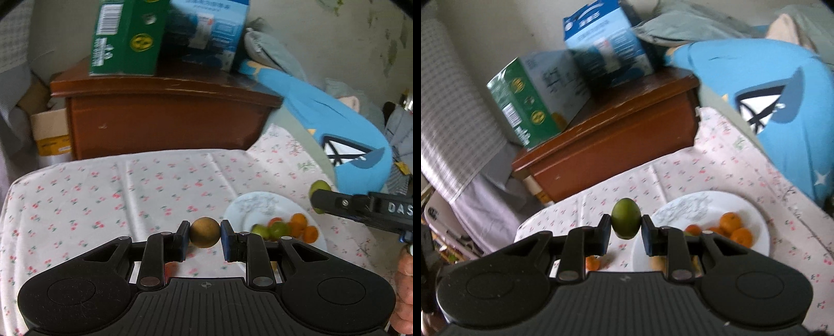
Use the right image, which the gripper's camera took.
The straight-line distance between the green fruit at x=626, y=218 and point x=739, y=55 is 23.3 centimetres.
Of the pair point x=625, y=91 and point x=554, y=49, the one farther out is point x=554, y=49.
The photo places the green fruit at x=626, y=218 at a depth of 13.1 centimetres.
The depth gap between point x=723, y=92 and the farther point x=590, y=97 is 36.3 centimetres.
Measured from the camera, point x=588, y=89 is 63.2 centimetres away.
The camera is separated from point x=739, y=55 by 17.5 centimetres.
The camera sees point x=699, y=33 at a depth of 34.6 centimetres.
